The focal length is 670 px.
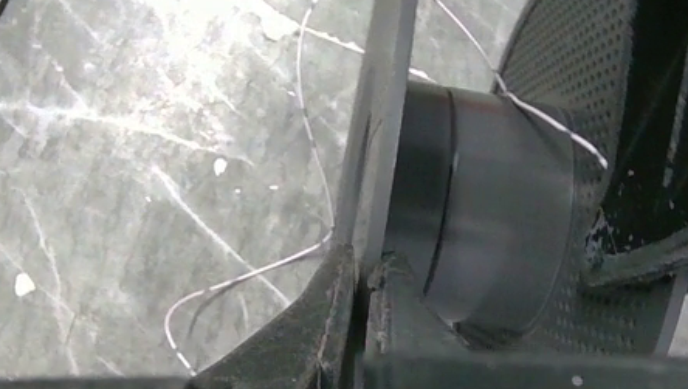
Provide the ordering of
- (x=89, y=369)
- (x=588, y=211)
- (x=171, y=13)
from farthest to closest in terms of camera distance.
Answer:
(x=171, y=13) → (x=89, y=369) → (x=588, y=211)

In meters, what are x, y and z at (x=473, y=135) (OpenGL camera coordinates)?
(0.037, 0.017, -0.189)

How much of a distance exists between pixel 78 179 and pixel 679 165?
0.944 ft

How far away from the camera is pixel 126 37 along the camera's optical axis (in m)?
0.353

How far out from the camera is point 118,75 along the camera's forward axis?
13.76 inches

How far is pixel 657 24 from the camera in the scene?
0.133 meters

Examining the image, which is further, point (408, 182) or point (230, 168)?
point (230, 168)

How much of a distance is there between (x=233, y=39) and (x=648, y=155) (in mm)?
256

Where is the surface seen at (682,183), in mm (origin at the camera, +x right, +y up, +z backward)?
(68, 2, -130)

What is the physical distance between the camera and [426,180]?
18.6 cm

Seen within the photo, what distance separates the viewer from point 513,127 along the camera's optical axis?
19.0 centimetres

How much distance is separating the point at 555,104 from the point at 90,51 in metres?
0.252

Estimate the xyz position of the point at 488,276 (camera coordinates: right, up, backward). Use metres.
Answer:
(0.042, -0.023, -0.190)

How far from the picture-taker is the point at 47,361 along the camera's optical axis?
326 mm

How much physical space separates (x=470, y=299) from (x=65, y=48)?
0.259 meters

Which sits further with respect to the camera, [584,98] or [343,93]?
[343,93]

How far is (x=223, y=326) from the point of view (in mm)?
330

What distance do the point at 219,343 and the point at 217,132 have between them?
0.104 meters

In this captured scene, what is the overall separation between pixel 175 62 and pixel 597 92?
240 mm

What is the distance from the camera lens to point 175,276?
0.333m

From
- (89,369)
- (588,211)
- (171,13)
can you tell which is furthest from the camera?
(171,13)

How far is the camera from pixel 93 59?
0.351 m

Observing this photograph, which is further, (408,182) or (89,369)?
(89,369)
